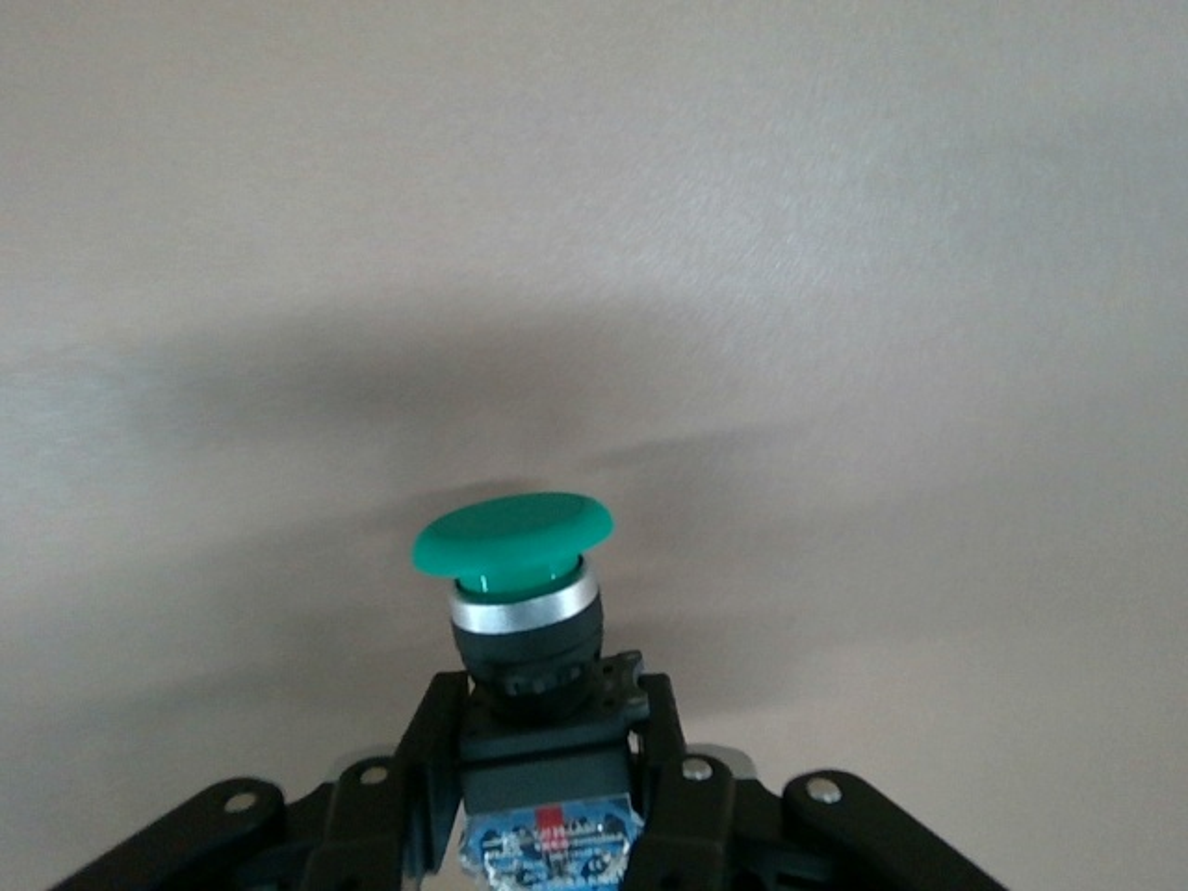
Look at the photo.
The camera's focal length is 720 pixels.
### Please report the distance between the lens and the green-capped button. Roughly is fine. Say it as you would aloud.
Five inches

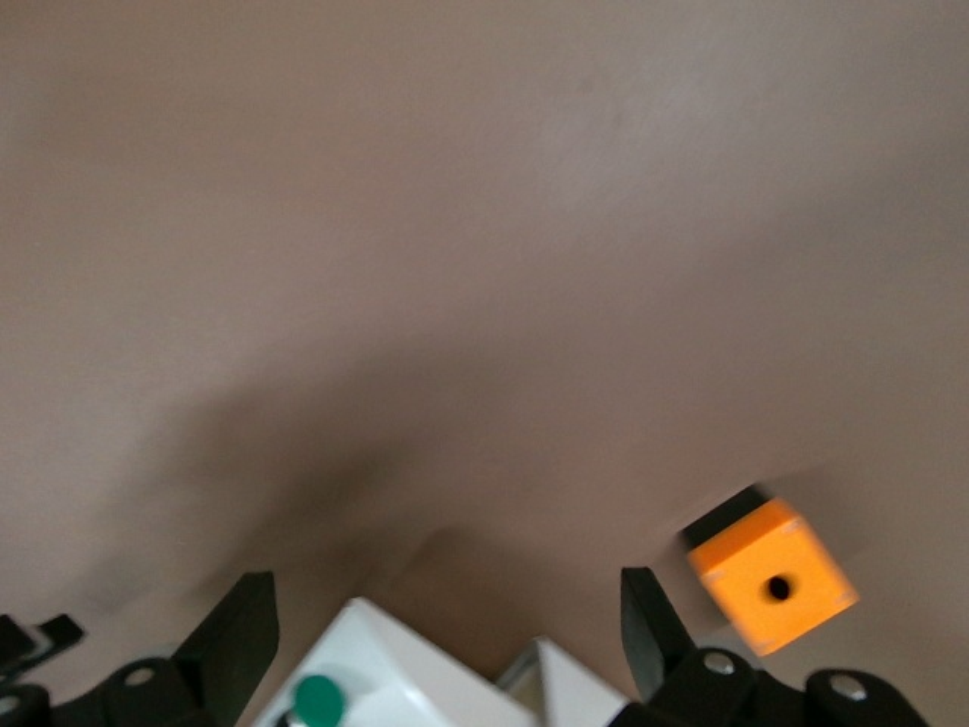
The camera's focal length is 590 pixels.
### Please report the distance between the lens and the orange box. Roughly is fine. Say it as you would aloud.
Fifteen inches

